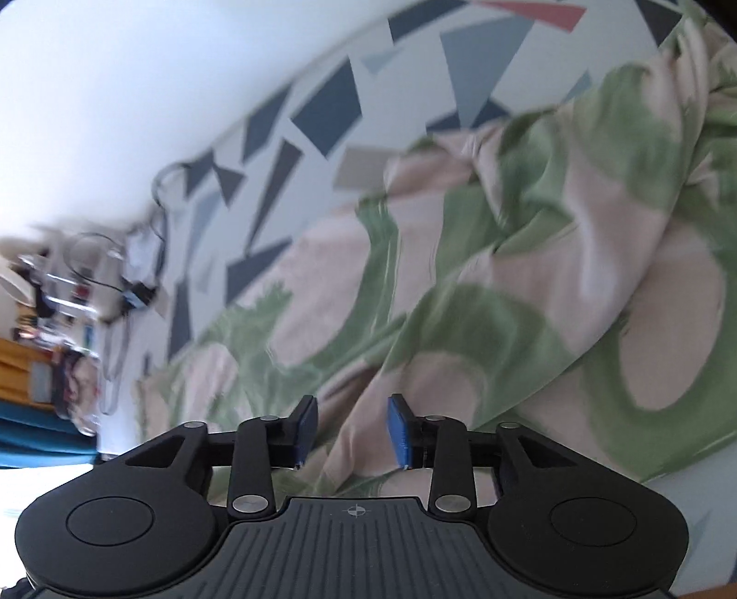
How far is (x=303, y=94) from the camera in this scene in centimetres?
38.5

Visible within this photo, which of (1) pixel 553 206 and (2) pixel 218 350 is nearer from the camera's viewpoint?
(1) pixel 553 206

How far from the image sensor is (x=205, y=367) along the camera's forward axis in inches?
15.32

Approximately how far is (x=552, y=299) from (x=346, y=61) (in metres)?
0.382

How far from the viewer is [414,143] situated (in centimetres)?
25.3

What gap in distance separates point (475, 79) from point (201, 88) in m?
0.419

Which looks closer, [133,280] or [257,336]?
[257,336]

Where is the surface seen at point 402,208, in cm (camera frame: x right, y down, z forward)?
(3.8, -8.4, 25.1)

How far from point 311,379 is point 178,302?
0.990 feet

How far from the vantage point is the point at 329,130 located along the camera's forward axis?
33.4cm

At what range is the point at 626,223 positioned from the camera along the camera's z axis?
138mm

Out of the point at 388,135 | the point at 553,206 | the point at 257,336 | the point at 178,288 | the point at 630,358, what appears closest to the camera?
the point at 630,358

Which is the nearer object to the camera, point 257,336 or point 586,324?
point 586,324

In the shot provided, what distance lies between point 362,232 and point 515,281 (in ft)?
0.450

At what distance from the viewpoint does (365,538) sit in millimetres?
48

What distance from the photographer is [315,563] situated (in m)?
0.043

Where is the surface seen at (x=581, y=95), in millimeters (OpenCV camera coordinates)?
(165, -162, 167)

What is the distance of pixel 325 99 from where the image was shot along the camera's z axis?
353 millimetres

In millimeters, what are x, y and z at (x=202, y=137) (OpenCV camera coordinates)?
(-270, -328, 517)

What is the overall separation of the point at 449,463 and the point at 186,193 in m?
0.626

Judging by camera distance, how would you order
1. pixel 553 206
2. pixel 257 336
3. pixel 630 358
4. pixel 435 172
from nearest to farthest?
pixel 630 358 → pixel 553 206 → pixel 435 172 → pixel 257 336

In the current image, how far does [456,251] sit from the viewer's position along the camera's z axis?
0.219 m

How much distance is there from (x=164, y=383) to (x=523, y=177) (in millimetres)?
513
